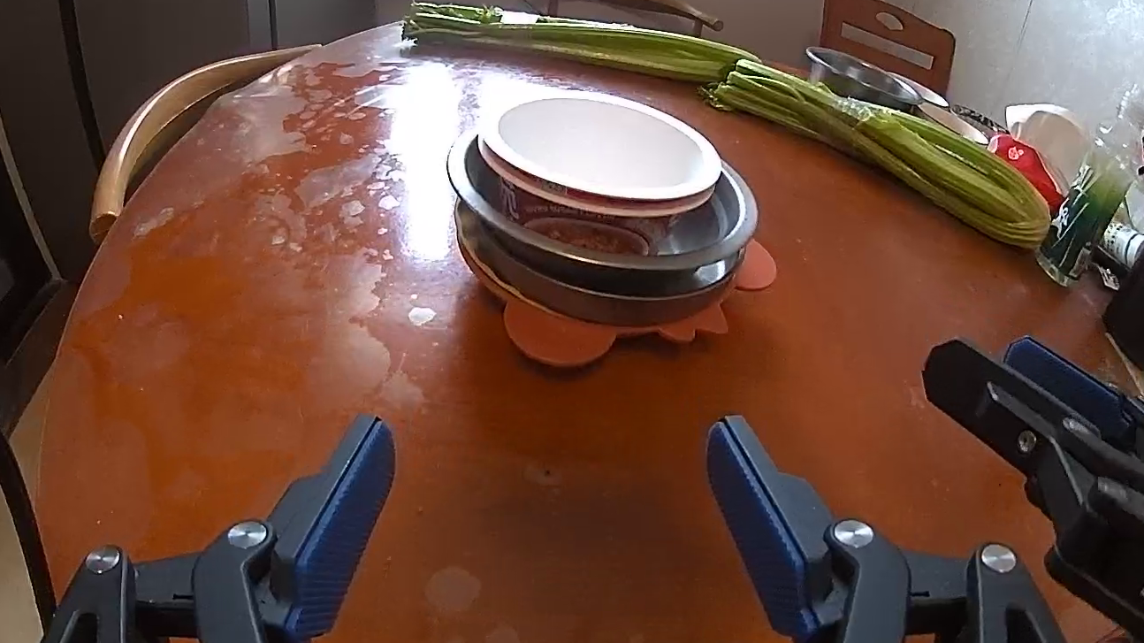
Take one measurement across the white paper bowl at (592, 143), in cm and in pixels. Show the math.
Actual size ≈ 10.2 cm
Edges: (494, 118), (718, 174)
Apparent size = √((718 − 494)² + (174 − 118)²) = 231 px
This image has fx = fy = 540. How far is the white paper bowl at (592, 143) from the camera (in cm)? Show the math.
Depth = focal length × actual size / apparent size = 540 × 10.2 / 231 = 23.8 cm
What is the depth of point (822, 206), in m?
0.41
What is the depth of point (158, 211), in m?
0.29
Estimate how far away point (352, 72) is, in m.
0.50
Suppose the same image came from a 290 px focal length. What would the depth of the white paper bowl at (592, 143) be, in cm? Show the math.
Depth = focal length × actual size / apparent size = 290 × 10.2 / 231 = 12.8 cm
